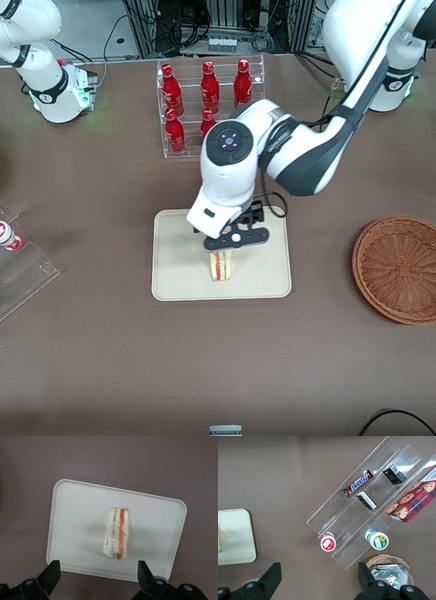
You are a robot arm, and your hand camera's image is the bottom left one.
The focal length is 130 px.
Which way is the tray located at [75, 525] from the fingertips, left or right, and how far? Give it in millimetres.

left: 87 mm

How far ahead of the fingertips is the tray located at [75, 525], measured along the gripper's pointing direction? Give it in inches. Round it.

9 in

